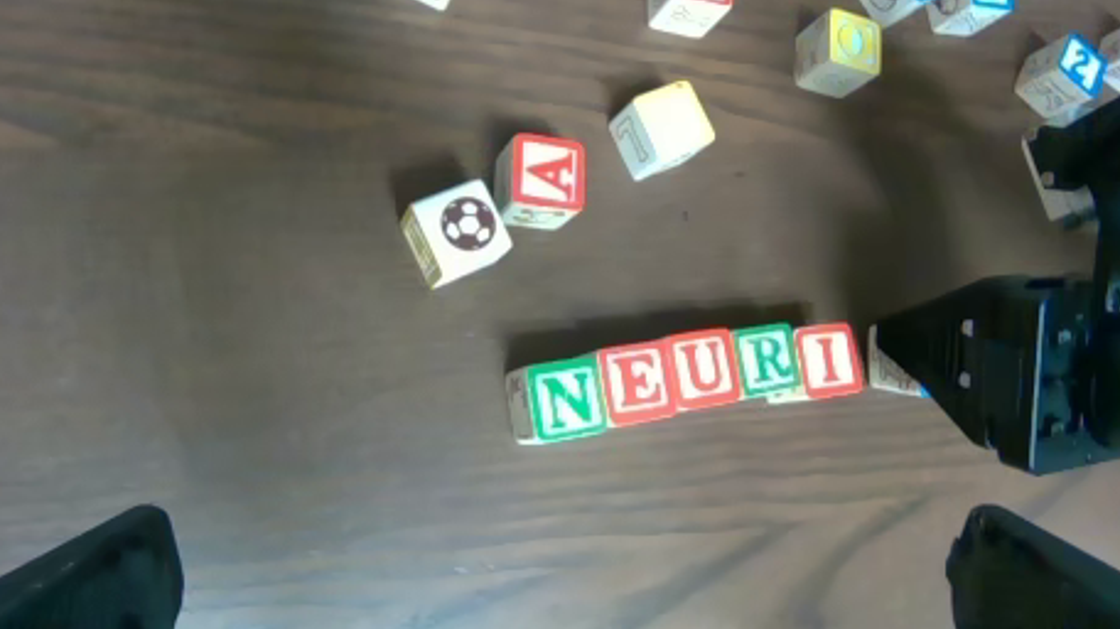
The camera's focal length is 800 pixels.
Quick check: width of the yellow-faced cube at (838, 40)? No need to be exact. 4 centimeters
